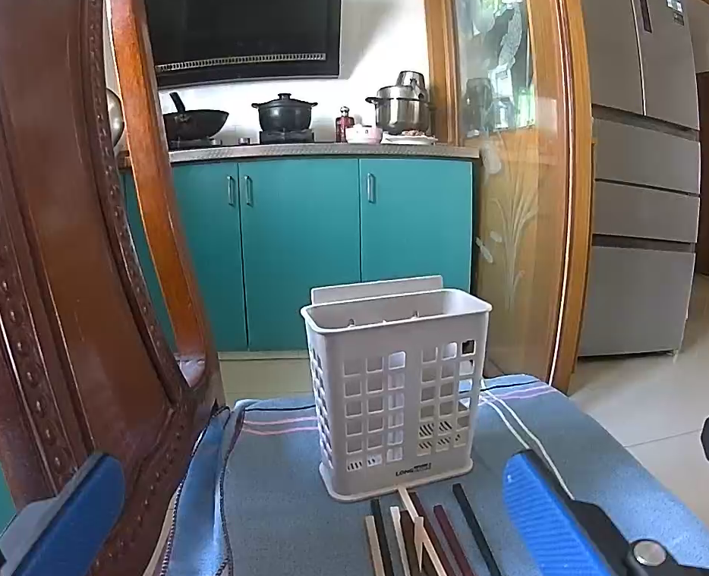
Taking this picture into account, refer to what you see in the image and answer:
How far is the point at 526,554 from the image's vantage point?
27.9 cm

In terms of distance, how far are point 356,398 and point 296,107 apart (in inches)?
63.49

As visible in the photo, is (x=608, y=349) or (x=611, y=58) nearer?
(x=611, y=58)

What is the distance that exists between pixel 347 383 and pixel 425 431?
8.4cm

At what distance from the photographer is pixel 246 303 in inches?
64.85

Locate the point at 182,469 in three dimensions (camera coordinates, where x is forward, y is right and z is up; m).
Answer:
(0.298, -0.121, -0.128)

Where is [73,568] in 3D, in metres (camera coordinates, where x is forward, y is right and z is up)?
(0.070, -0.057, -0.057)

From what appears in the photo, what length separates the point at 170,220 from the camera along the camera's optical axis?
0.38 metres

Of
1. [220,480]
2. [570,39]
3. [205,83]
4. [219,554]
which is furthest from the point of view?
[205,83]

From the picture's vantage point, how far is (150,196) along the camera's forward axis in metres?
0.37

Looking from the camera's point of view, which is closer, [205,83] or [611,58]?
[611,58]

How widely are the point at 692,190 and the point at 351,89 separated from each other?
1564 mm

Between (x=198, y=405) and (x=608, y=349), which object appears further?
(x=608, y=349)

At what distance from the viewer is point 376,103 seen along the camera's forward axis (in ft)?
6.30

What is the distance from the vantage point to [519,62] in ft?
4.11

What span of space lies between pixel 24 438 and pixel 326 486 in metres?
0.27

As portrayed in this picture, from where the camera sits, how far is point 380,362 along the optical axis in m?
0.34

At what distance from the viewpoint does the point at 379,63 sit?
197.0 cm

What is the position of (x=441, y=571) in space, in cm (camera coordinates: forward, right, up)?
(27.1, 6.4, -19.1)

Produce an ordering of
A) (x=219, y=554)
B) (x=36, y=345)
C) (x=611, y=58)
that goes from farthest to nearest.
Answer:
(x=611, y=58), (x=219, y=554), (x=36, y=345)

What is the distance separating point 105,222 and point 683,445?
60.39 inches

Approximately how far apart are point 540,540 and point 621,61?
1.90 m

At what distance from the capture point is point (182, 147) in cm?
164.0
